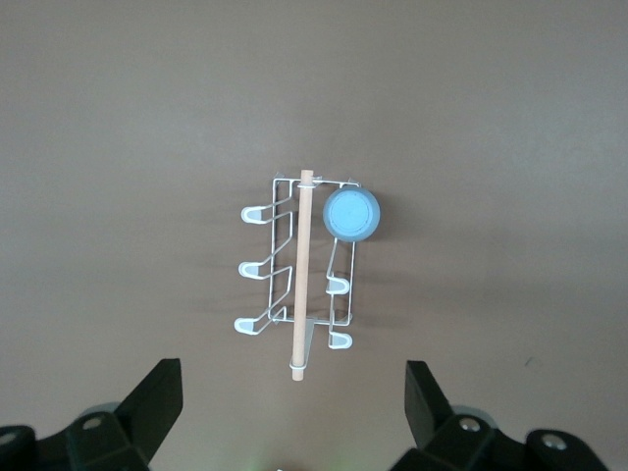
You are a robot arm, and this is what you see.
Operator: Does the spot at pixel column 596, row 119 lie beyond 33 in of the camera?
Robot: Nope.
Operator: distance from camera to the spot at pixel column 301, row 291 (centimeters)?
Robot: 44.0 cm.
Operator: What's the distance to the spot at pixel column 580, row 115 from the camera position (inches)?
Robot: 21.6 in.
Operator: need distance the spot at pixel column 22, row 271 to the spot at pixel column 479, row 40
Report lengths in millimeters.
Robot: 824 mm.
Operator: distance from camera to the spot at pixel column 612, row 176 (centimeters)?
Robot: 55.9 cm.
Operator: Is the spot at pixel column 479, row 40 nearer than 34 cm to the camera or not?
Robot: Nope.
